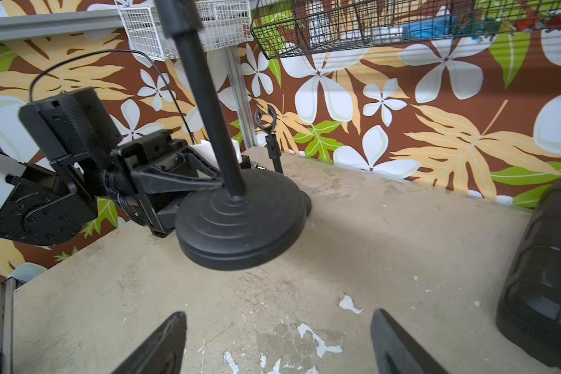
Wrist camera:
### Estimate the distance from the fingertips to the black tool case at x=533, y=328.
29.6 centimeters.

